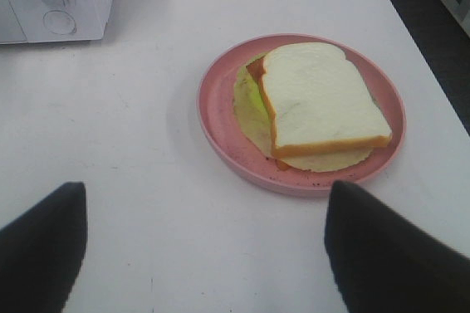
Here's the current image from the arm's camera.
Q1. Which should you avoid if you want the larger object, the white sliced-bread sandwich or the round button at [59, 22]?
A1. The round button.

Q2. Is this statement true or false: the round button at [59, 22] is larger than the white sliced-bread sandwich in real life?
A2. False.

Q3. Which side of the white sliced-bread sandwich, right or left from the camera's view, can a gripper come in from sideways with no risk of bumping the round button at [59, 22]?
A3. Right.

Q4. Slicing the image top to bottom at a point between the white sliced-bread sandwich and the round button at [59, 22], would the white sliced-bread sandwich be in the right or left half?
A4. Right.

